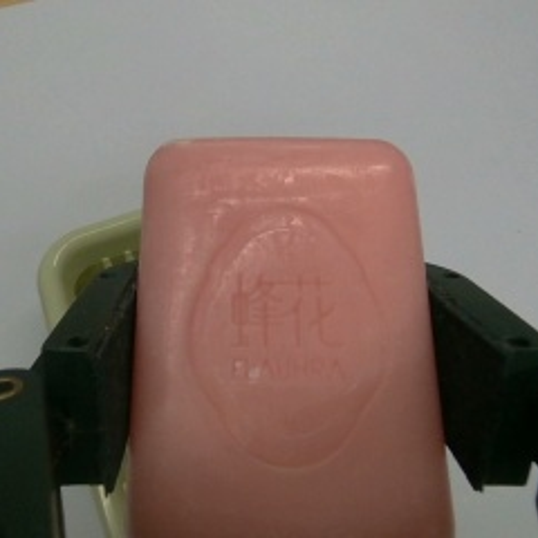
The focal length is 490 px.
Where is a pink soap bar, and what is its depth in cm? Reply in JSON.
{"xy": [285, 436], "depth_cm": 6.9}
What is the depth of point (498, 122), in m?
0.259
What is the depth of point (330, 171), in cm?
8.0
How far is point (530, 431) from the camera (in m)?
0.067
